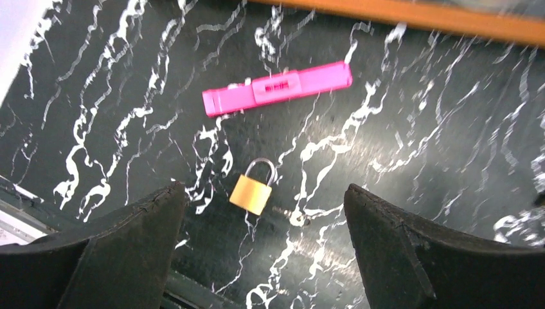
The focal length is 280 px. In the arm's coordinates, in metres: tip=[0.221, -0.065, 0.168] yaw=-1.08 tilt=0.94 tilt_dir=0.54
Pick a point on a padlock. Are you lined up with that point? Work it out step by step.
Padlock: pixel (250, 193)
Spot straight below the gripper: (273, 182)
Gap right in the image ~ -0.023 m
Gap up in the image ~ -0.011 m
Image right, in the arm's axes = (cos(yaw), sin(yaw)) = (cos(-1.08), sin(-1.08)) = (0.471, -0.882)
Image up, in the arm's axes = (-sin(yaw), cos(yaw)) = (0.882, 0.471)
Move = gap right * image right + gap up * image up = -0.023 * (0.471, -0.882) + (-0.011) * (0.882, 0.471) = (-0.021, 0.015) m
Goal = tip + move = (0.221, -0.065) + (-0.021, 0.015) = (0.200, -0.050) m
Distance to move = sqrt((-0.021)**2 + 0.015**2) = 0.026 m
Lined up (within 0.02 m)? 0.026 >= 0.02, so no
